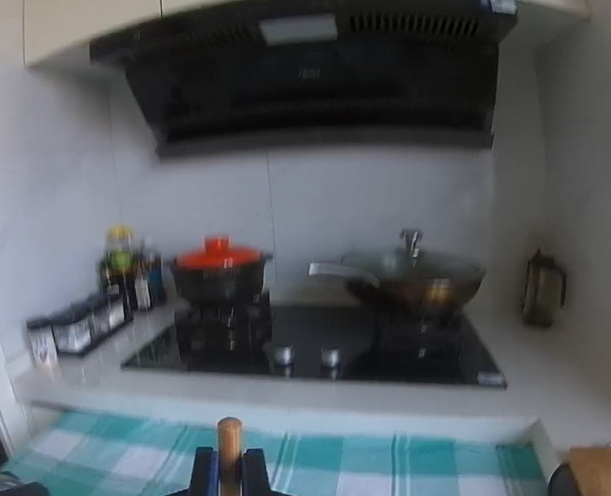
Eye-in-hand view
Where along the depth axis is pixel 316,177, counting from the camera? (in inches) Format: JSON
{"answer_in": 45.1}
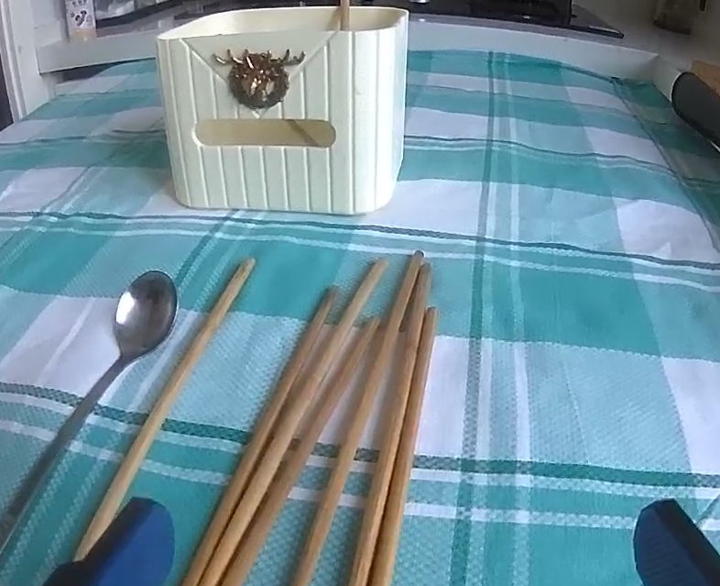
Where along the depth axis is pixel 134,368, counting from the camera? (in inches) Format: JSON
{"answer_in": 10.3}
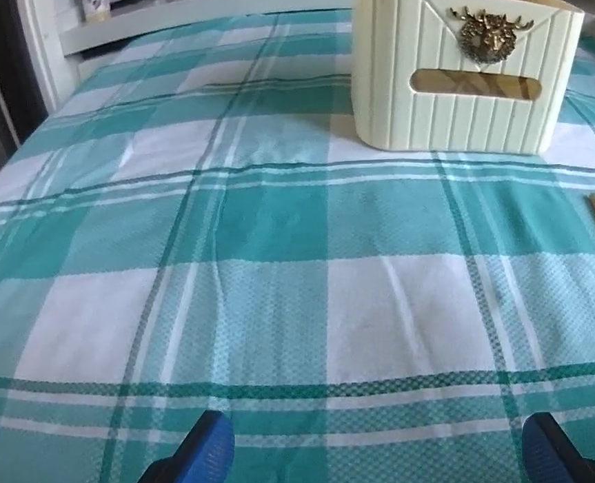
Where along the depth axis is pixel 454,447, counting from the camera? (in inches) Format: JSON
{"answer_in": 5.7}
